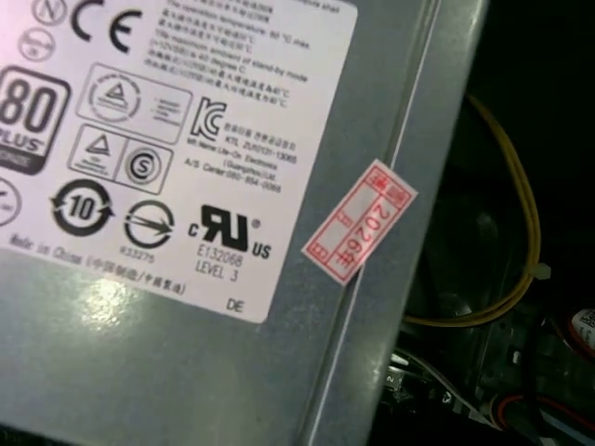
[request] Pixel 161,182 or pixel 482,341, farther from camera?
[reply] pixel 482,341
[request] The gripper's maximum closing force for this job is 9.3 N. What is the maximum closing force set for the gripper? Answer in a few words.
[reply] 9.3 N
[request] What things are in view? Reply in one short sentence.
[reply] A grey metal power supply with a white label and a red and white sticker, plus some cables.
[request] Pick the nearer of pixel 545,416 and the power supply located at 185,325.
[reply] the power supply located at 185,325
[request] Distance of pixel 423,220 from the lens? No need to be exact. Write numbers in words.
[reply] five centimetres
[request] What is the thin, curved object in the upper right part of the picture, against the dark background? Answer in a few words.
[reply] A yellow cable
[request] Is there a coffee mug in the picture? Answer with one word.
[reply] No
